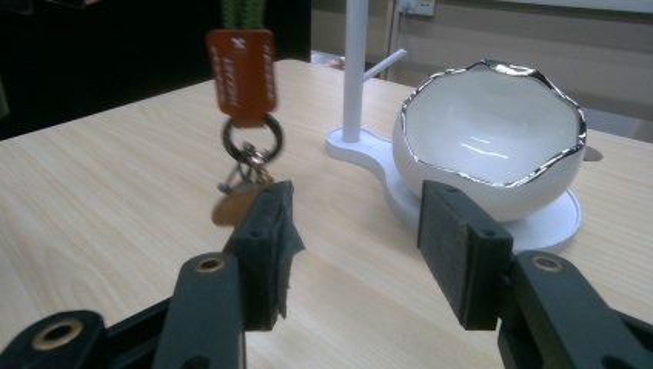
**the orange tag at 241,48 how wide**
23 millimetres

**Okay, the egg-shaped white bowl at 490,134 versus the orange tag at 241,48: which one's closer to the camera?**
The orange tag

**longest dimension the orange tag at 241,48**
37 millimetres

